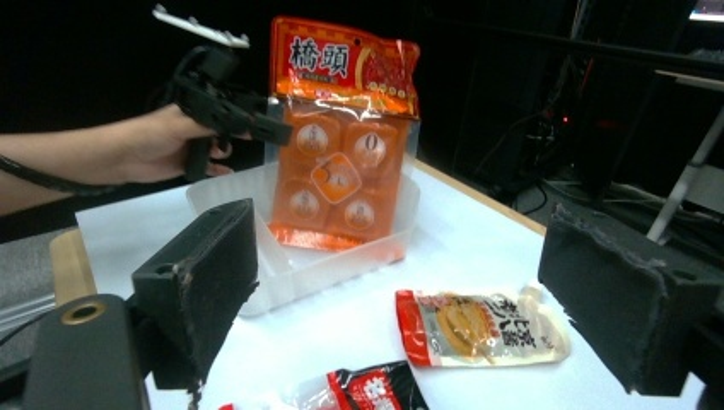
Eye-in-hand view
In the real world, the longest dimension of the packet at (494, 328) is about 0.164 meters.
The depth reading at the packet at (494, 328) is 0.351 meters.
